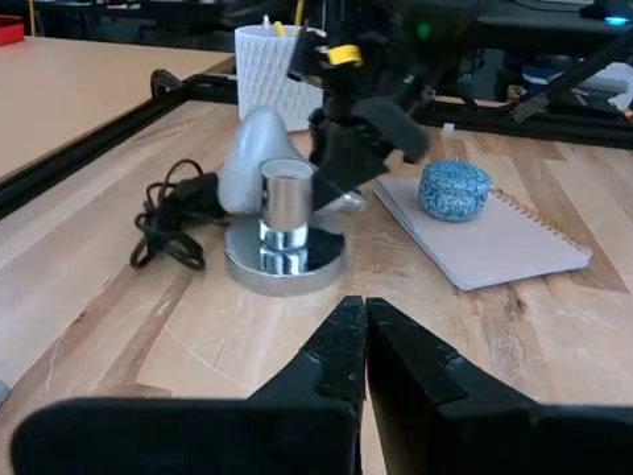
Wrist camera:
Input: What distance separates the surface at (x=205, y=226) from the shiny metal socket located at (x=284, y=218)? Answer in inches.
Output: 4.1 in
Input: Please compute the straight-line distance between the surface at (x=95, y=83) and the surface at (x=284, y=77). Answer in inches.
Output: 17.0 in
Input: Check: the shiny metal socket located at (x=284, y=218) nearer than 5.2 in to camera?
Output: no
